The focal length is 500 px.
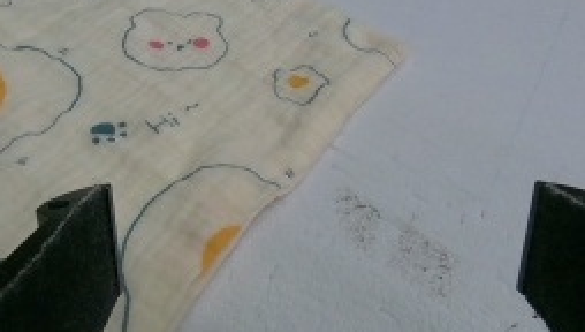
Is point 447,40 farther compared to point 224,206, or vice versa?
point 447,40

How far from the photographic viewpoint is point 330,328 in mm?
156

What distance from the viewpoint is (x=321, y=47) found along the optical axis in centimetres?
26.4

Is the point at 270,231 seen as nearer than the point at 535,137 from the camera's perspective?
Yes

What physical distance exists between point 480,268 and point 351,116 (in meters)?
0.086

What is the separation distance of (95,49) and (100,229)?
168mm

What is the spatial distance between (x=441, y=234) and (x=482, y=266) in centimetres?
1.8

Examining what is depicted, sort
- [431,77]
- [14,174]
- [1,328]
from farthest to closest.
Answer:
[431,77]
[14,174]
[1,328]

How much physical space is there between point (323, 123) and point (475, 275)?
8.9cm

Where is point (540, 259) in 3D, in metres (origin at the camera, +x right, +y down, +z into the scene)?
(0.048, 0.018, 0.098)

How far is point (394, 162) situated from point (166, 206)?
3.78 inches

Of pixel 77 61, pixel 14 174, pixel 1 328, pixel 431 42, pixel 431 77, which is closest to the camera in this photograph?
pixel 1 328

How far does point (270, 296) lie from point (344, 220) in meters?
0.044

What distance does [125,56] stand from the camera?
235mm

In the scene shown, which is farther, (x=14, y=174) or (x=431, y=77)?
(x=431, y=77)

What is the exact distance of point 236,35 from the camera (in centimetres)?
26.0

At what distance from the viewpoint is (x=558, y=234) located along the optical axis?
0.093m

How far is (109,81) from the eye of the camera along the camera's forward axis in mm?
221

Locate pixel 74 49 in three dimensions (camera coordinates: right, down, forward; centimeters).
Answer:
(-10.2, -5.5, 23.3)

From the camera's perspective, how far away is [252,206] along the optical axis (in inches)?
7.28

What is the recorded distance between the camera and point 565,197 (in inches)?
3.58

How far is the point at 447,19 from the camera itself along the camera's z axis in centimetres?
30.4

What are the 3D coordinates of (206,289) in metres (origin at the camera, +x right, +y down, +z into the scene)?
(-0.028, 0.040, 0.158)
